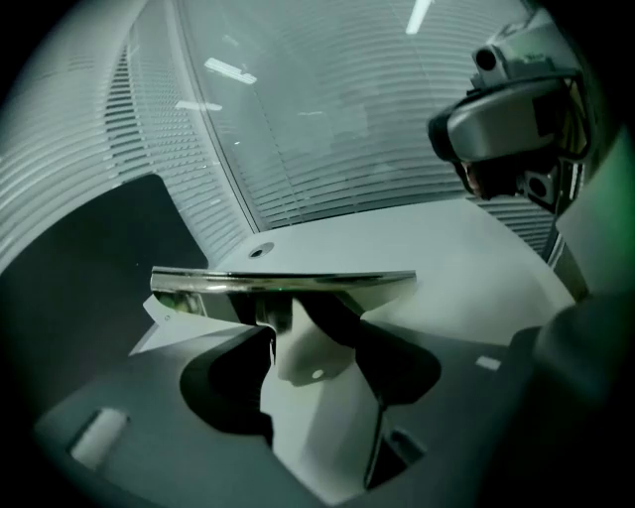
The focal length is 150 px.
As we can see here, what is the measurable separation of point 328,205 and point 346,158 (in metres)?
0.14

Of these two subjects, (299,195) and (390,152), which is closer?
(390,152)

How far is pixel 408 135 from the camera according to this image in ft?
0.87

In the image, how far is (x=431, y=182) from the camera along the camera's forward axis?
12.06 inches

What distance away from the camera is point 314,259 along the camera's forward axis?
9.59 inches

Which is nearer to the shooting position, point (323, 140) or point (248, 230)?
point (323, 140)

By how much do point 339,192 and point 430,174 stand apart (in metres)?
0.24

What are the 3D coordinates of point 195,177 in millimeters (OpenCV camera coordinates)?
(-328, -205, 310)

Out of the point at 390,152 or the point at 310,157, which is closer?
the point at 390,152

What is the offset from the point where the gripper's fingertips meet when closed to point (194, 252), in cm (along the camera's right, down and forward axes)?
(-27.8, -5.5, 16.4)

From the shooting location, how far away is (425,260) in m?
0.16

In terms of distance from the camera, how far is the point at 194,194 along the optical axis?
312 mm

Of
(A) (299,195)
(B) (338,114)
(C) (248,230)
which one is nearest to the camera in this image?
(B) (338,114)

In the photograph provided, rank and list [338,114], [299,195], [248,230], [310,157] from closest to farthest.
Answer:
[338,114]
[310,157]
[299,195]
[248,230]

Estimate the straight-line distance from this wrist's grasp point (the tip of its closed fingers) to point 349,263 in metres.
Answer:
0.11

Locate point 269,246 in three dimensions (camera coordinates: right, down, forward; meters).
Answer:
(-0.116, -0.016, 0.345)

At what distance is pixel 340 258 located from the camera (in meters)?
0.22

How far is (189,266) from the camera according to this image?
0.26 meters

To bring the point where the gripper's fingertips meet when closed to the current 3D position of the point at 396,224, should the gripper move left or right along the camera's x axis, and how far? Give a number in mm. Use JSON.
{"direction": "right", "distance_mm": 133}

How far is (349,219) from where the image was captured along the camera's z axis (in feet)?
1.09

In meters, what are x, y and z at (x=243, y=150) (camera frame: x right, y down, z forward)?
(-0.224, -0.310, 0.370)

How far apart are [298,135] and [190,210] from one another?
1.094 ft

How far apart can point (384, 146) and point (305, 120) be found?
205mm

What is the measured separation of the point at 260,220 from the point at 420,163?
1.665ft

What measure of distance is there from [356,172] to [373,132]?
0.348 feet

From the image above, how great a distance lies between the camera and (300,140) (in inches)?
13.06
